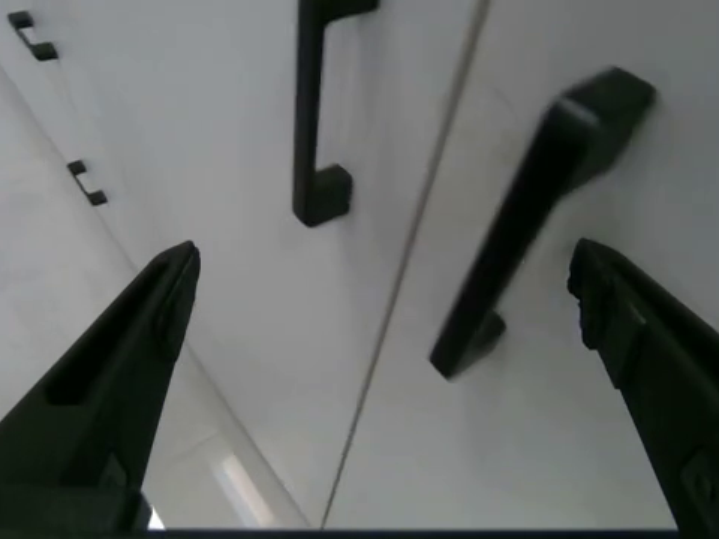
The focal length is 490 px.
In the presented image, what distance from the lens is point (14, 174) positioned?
96.1 centimetres

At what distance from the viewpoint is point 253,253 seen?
0.320 meters

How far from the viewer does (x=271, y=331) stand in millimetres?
364

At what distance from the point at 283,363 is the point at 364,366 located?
0.133 metres

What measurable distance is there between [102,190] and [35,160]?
336 mm

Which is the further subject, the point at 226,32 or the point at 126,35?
the point at 126,35

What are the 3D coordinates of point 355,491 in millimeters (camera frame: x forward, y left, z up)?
(384, 3, -175)

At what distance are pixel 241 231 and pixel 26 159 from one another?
0.923 metres

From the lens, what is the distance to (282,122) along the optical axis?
0.213 m

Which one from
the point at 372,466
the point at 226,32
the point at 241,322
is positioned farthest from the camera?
the point at 241,322

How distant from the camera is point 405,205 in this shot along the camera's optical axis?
17.4 centimetres

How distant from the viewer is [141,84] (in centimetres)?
35.8

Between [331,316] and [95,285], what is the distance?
0.709 m

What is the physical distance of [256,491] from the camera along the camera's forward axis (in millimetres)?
651

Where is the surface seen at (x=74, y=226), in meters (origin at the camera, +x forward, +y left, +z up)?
(0.894, 0.526, 0.078)

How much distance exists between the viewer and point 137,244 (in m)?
0.731

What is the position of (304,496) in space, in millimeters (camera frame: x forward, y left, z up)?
(547, 62, -255)

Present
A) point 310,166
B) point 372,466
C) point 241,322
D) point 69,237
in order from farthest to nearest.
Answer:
point 69,237 > point 241,322 > point 372,466 > point 310,166

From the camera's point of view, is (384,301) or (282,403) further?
(282,403)

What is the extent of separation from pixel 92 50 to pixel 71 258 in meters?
0.527

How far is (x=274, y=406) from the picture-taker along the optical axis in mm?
466

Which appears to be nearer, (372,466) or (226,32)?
(226,32)

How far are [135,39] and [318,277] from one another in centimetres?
21.5
